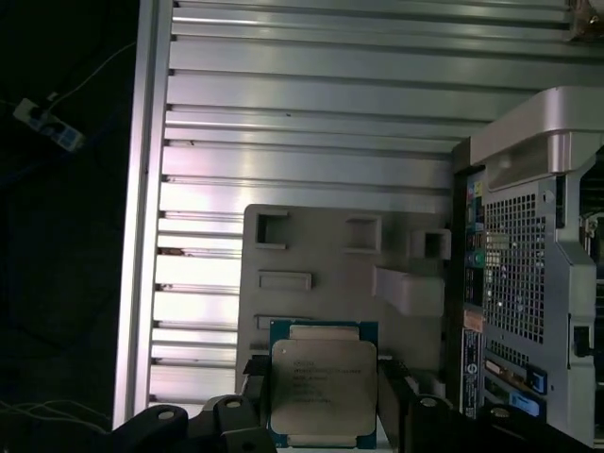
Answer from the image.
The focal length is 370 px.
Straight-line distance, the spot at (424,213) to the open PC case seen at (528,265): 0.136 metres.
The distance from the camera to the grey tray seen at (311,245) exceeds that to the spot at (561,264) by 0.151 metres.
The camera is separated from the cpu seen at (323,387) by 0.146 metres.
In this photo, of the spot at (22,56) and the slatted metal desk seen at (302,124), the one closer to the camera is the slatted metal desk seen at (302,124).
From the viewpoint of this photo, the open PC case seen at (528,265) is 0.282 metres away.
